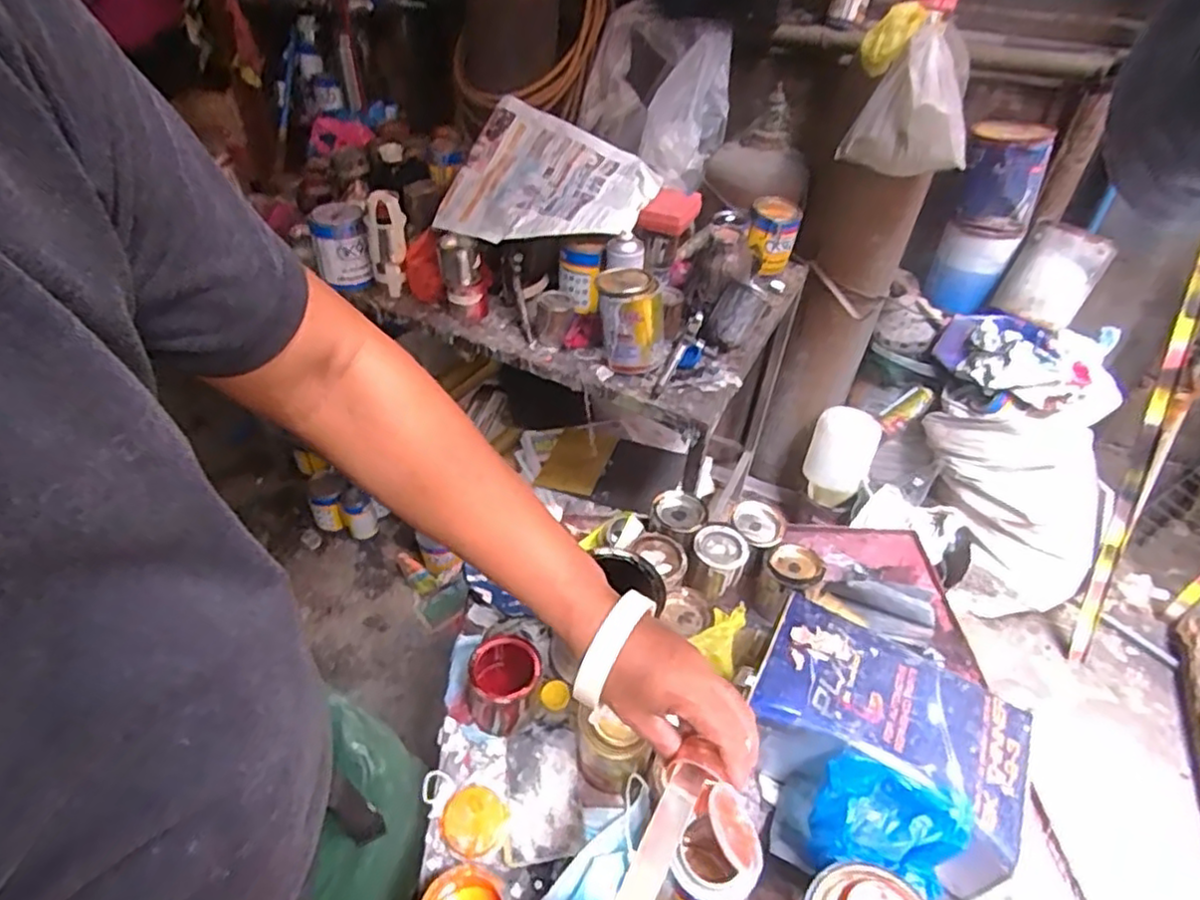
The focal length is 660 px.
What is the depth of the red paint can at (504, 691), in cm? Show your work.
Endpoints: (503, 633), (503, 736)
Real span ≈ 10.5 cm
Span in the image = 736 - 633 = 103 px
Distance = focal length * real span / span in the image = 660 * 10.5 / 103 = 67.3 cm
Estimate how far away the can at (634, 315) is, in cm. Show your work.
Endpoints: (626, 268), (635, 375)
Real span ≈ 17.9 cm
Span in the image = sqrt((635 - 626)^2 + (375 - 268)^2) = 107 px
Distance = focal length * real span / span in the image = 660 * 17.9 / 107 = 110.4 cm
